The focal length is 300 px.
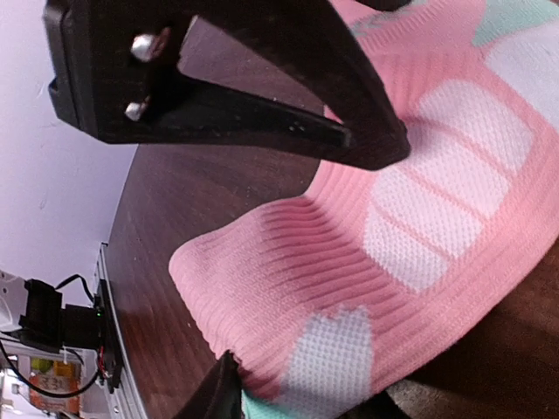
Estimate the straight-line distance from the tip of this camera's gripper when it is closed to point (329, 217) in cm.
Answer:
5.4

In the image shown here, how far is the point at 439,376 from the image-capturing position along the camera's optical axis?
0.070 meters

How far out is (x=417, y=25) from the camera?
0.309ft

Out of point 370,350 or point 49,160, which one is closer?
point 370,350

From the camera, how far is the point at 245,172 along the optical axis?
173 millimetres

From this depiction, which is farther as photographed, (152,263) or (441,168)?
(152,263)

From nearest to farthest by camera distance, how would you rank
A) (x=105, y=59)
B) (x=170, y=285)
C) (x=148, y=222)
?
(x=105, y=59) < (x=170, y=285) < (x=148, y=222)

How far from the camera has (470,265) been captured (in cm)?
6.3

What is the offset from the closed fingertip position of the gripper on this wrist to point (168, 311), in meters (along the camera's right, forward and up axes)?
(-0.093, 0.120, -0.027)

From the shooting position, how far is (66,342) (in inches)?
11.63

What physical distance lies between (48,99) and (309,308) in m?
0.561

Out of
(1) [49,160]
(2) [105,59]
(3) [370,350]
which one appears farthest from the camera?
(1) [49,160]

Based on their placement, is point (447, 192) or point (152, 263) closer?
point (447, 192)

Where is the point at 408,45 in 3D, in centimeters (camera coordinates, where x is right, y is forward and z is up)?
(4.8, 9.5, 6.2)

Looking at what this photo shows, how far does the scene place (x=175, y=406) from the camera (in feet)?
0.570

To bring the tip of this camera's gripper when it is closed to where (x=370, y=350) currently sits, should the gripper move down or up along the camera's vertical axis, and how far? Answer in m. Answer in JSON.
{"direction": "up", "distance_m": 0.022}

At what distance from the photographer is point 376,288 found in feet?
0.248

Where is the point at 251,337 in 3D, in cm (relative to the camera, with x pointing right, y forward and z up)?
(-0.9, 7.3, -3.4)

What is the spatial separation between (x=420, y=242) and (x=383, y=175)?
2.5 cm

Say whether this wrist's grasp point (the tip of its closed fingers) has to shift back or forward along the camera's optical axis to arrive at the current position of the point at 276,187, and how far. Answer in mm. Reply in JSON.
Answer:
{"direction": "forward", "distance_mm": 56}

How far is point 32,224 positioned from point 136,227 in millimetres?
310

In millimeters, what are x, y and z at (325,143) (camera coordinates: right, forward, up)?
(10, 69, 15)

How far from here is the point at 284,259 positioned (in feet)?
0.292

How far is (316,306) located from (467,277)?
0.039 metres

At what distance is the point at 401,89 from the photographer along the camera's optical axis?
0.092 meters

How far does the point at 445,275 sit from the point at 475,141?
3.6 centimetres

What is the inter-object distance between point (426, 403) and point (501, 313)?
0.035 metres
